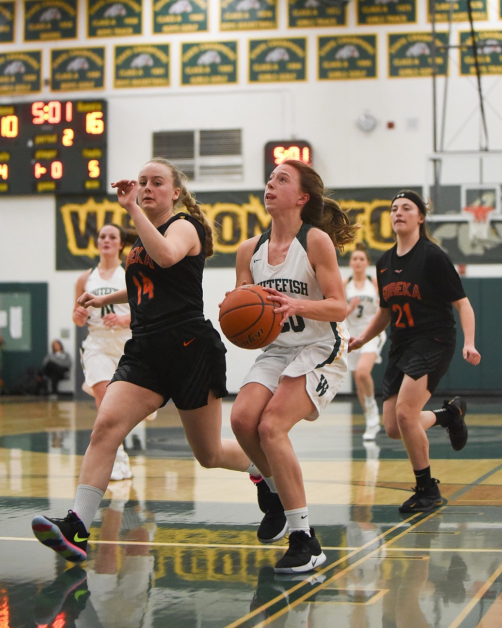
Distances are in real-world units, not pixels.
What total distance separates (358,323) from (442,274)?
220 inches

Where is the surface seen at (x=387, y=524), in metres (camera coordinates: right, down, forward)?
(0.74, 1.15, 4.92)

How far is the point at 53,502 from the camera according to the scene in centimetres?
567

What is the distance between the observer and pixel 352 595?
347cm

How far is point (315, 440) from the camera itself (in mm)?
9497

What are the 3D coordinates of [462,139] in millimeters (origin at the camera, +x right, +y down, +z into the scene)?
(4034, -3326, 17248)

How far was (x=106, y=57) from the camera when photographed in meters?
18.6

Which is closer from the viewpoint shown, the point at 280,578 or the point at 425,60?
the point at 280,578

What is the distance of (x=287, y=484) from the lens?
3922mm

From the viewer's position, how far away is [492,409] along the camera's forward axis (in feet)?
44.8

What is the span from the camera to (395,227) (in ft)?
18.6

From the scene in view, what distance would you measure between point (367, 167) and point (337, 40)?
2.56 meters

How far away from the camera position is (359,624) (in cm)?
309

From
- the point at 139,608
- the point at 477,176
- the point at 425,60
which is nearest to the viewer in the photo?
the point at 139,608

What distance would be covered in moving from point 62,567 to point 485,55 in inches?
608

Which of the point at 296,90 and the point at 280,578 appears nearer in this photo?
the point at 280,578

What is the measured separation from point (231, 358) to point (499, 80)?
24.4ft

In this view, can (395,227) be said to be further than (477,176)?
No

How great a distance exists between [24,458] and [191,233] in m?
4.63

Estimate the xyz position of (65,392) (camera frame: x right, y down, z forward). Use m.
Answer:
(-3.81, 1.62, 18.58)

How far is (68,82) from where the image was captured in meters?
18.8

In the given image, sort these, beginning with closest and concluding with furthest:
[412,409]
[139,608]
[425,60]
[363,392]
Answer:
[139,608] < [412,409] < [363,392] < [425,60]

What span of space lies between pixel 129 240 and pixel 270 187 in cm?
282
